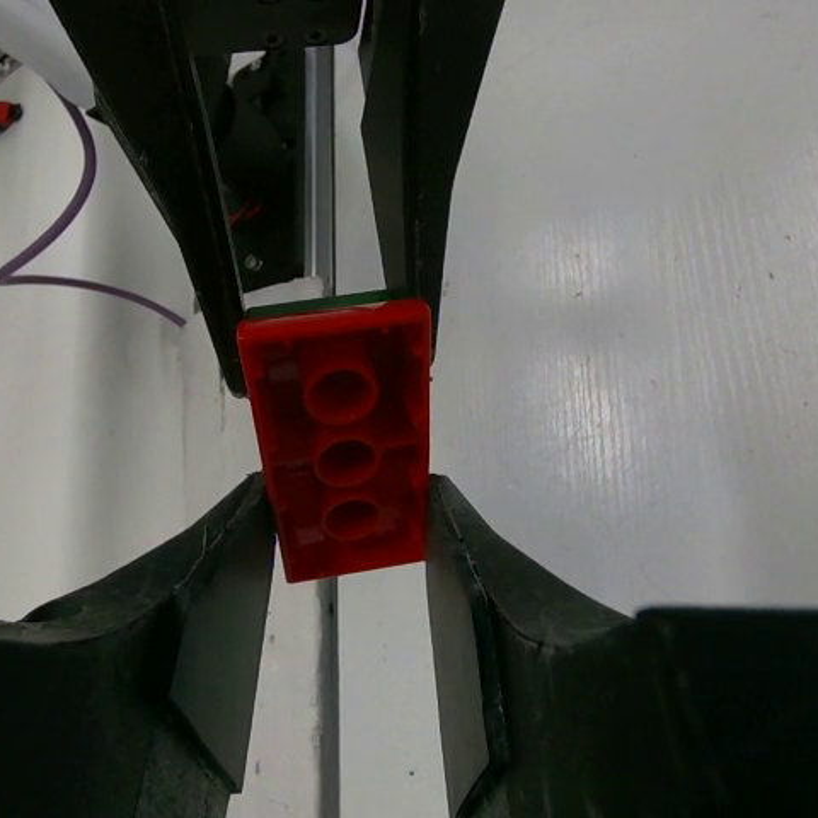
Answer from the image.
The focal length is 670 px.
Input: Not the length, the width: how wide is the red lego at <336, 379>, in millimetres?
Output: 32mm
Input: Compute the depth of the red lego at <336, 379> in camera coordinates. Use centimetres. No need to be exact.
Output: 12cm
